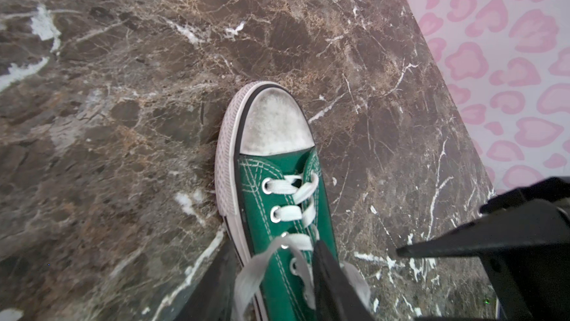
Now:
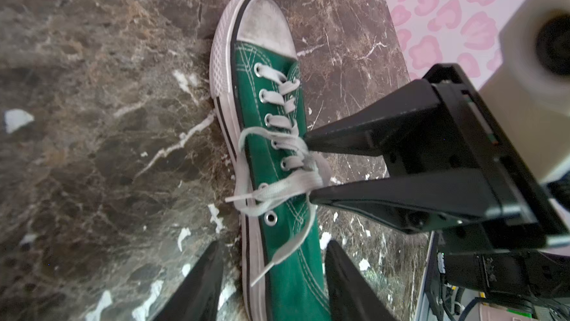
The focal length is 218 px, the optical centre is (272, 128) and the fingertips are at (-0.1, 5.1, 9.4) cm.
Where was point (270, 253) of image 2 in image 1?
out of view
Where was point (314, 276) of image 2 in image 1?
out of view
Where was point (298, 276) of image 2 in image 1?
out of view
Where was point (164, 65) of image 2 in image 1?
[165, 191]
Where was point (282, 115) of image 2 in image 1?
[300, 233]
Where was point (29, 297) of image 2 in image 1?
out of view
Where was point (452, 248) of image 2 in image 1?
out of view
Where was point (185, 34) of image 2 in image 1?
[186, 146]
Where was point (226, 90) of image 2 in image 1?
[233, 212]
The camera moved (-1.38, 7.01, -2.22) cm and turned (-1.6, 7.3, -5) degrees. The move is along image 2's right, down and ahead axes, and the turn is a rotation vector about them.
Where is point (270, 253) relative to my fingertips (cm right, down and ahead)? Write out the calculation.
Same point in image 1: out of view, so can't triangulate
Estimated depth ≈ 14.1 cm
Right of the camera ≈ -0.1 cm
Down from the camera ≈ 7.6 cm
Offset = (right, down, depth) - fingertips = (-0.1, 7.6, 14.1) - (-0.1, 5.1, 9.4) = (0.0, 2.5, 4.7) cm
Between the fingers? no
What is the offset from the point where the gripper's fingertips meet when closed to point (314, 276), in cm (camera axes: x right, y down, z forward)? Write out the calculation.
Same point in image 1: out of view, so can't triangulate
Estimated depth ≈ 15.5 cm
Right of the camera ≈ 3.1 cm
Down from the camera ≈ 9.9 cm
Offset = (right, down, depth) - fingertips = (3.1, 9.9, 15.5) - (-0.1, 5.1, 9.4) = (3.2, 4.8, 6.1) cm
Between the fingers? no
